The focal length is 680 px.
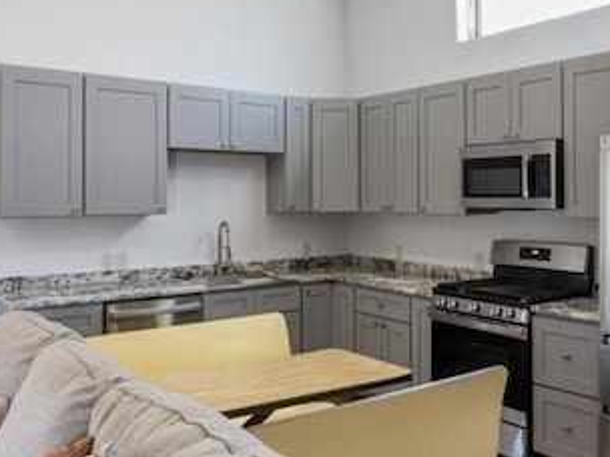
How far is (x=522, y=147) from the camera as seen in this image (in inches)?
153

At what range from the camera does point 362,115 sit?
5295 mm

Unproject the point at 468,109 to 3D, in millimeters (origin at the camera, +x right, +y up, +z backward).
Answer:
(1063, 776, -4304)

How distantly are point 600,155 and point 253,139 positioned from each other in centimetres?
270

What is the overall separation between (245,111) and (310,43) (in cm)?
101

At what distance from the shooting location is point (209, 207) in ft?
17.5

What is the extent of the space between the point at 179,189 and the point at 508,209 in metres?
2.42

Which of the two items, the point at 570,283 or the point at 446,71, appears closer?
the point at 570,283

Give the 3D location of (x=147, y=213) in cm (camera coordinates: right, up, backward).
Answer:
(-102, 10, -474)

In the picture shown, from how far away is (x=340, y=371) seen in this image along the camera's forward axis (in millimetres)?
2714

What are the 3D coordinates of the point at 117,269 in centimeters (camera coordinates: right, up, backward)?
(-127, -28, -499)

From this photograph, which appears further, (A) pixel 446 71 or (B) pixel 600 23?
(A) pixel 446 71

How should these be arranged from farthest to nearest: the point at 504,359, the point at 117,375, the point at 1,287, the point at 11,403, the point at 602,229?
1. the point at 1,287
2. the point at 504,359
3. the point at 602,229
4. the point at 11,403
5. the point at 117,375

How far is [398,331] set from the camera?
4.53m

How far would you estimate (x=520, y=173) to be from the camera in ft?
12.7

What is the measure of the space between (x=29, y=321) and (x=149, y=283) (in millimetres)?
2124

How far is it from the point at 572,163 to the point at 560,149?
0.11 m

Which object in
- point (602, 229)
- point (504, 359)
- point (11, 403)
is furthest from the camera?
point (504, 359)

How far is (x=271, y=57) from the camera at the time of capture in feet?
18.0

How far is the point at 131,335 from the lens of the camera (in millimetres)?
2960

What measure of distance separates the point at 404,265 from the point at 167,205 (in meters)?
1.82

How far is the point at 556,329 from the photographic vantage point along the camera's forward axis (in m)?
3.43

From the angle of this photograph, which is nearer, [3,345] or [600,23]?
[3,345]
